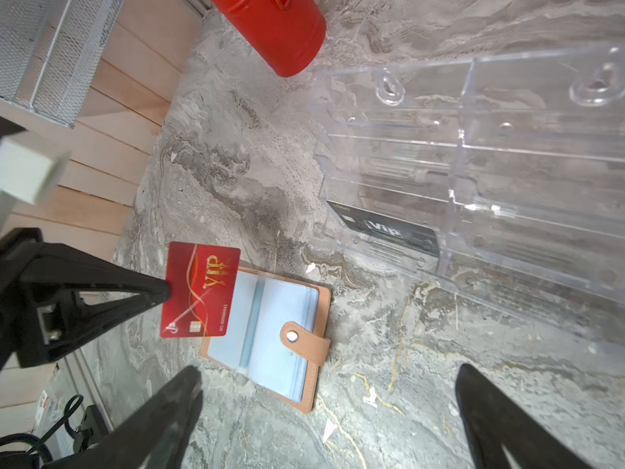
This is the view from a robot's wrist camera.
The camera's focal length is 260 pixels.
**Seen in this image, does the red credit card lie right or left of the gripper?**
left

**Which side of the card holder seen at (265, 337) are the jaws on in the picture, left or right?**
right

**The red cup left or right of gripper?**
left

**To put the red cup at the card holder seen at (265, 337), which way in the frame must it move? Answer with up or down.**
down

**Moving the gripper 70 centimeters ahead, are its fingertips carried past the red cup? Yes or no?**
Yes

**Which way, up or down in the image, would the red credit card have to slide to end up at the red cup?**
up

